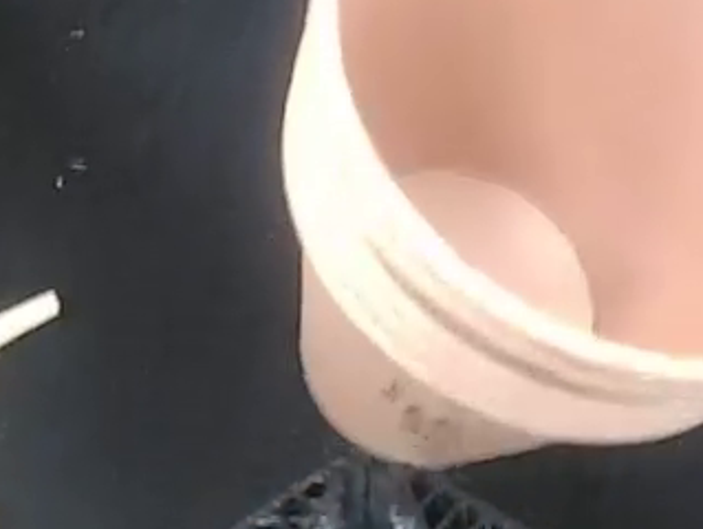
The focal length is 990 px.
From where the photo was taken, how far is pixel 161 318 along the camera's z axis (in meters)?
0.205

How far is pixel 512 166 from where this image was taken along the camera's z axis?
0.636ft

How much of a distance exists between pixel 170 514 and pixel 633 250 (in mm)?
101

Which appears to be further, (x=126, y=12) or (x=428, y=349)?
(x=126, y=12)

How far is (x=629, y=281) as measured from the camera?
183 millimetres

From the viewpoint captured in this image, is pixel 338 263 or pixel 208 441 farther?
pixel 208 441

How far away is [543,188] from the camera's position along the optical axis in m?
0.195

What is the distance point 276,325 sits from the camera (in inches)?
8.18

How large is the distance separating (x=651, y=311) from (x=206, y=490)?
9.2 centimetres

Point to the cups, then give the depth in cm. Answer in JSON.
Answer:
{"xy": [613, 164], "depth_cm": 17.7}

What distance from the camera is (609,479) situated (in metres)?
0.208

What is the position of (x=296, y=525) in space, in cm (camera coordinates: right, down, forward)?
(-0.6, 3.0, 11.5)

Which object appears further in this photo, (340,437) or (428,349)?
(340,437)

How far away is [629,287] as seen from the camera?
0.599 ft

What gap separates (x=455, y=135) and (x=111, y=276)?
7.4 centimetres

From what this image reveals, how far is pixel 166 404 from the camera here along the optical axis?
199mm

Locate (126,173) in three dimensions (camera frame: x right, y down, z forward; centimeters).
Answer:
(-4.5, -1.8, 21.4)

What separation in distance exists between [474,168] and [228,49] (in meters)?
0.064
